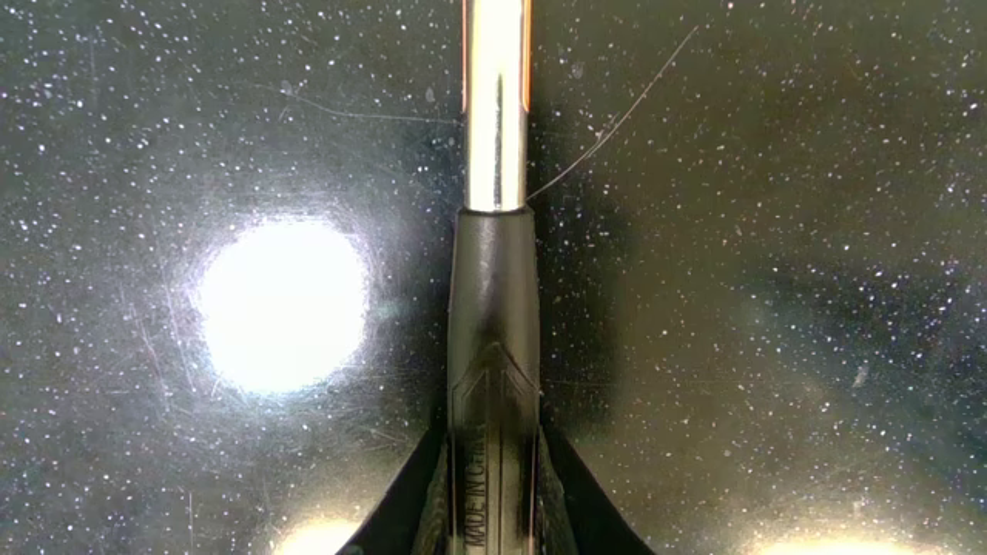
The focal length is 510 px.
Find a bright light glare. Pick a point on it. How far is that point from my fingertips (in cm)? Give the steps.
Where the fingertips would meet: pixel (492, 437), depth ≈ 9.9 cm
Bright light glare: pixel (282, 282), depth ≈ 9.1 cm
Ahead = object depth − fingertip depth = 9.1 − 9.9 = -0.8 cm
Right of the fingertips ≈ -3.8 cm
Down from the fingertips ≈ -3.0 cm
Straight-line distance = √(ahead² + right² + down²) = √((-0.8)² + (-3.8)² + (-3.0)²) = 4.9 cm
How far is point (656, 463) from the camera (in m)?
0.10
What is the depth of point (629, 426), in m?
0.10
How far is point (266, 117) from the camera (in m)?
0.09
